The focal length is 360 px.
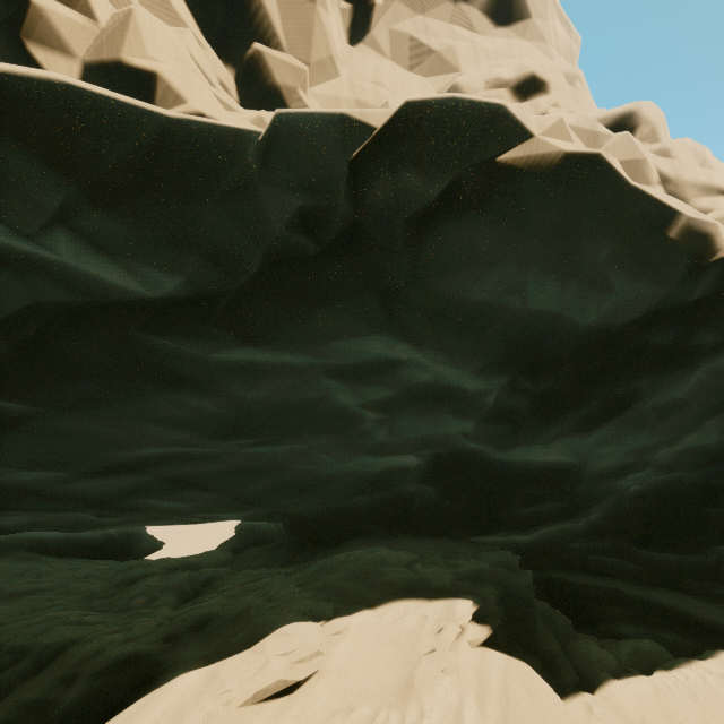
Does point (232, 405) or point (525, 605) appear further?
point (525, 605)

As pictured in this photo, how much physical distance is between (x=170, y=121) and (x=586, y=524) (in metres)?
14.4

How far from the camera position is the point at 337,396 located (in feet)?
21.5

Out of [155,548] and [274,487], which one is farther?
[155,548]

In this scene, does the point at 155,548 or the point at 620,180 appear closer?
the point at 620,180

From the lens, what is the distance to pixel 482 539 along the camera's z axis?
42.6 ft

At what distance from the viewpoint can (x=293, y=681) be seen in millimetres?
4168

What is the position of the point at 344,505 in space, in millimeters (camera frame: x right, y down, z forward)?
(-561, 4580, 11586)

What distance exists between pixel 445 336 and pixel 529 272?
1461mm

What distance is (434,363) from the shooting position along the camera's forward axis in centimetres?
612

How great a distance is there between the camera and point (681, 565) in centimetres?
1212

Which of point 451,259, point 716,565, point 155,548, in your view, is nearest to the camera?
point 451,259

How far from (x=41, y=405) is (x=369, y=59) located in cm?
1937

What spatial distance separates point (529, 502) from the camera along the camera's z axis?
956cm

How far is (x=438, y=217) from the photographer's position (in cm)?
398

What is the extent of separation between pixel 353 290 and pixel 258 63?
1294 centimetres

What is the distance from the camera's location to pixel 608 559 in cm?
1330

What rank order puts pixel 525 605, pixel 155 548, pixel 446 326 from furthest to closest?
pixel 155 548, pixel 525 605, pixel 446 326

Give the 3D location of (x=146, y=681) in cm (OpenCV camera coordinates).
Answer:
(-291, 431, 488)

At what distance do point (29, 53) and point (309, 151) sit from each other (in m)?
9.78

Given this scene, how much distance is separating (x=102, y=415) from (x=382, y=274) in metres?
4.58

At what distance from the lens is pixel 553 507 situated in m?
10.1

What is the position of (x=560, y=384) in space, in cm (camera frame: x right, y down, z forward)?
(360, 40, 657)
